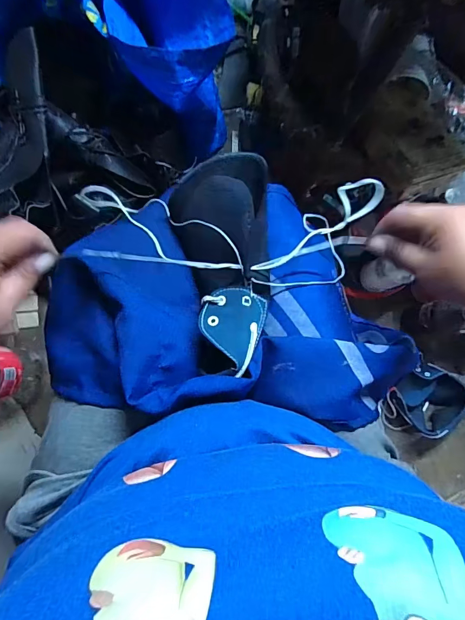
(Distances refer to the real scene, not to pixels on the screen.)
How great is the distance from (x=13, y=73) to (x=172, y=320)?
489mm

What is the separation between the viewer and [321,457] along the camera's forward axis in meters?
0.236

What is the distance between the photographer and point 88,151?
58.2cm

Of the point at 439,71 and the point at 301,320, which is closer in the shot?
the point at 301,320

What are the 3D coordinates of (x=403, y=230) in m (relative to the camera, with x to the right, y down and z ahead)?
(0.143, -0.067, 0.315)

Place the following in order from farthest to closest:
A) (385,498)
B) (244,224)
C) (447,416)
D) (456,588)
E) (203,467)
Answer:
(447,416) > (244,224) > (203,467) > (385,498) > (456,588)

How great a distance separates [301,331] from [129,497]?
19.8 cm

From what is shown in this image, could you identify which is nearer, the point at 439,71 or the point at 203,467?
the point at 203,467

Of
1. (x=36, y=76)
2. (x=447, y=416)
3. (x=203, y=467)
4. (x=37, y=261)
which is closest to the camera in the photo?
(x=203, y=467)

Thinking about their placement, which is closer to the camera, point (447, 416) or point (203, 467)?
point (203, 467)

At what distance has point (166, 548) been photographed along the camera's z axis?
165 millimetres

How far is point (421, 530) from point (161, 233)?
1.000 feet

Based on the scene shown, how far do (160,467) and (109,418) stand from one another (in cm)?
9.2

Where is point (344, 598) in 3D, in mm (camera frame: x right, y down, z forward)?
(41, 106, 138)

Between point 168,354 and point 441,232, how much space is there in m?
0.246

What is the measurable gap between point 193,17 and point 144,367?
540 millimetres

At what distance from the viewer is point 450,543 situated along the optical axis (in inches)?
6.01

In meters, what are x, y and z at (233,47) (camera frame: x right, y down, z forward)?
(0.002, -0.549, 0.787)

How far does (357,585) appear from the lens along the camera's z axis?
0.140m

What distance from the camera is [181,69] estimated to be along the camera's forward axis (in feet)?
1.700

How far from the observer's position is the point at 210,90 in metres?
0.680

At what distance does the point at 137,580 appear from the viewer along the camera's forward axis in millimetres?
149

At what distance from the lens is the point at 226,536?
0.546 feet
